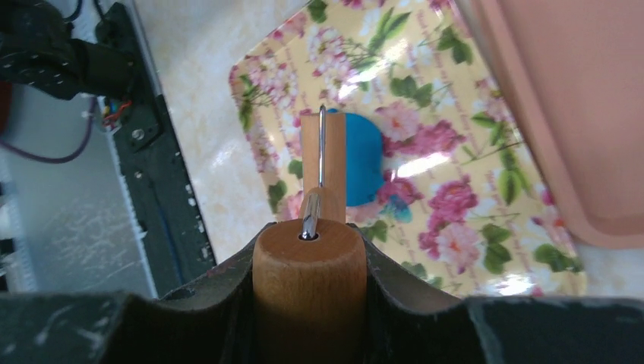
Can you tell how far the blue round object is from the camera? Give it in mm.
Approximately 279 mm.

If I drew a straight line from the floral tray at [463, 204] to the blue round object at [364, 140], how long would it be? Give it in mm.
Roughly 94 mm in a straight line.

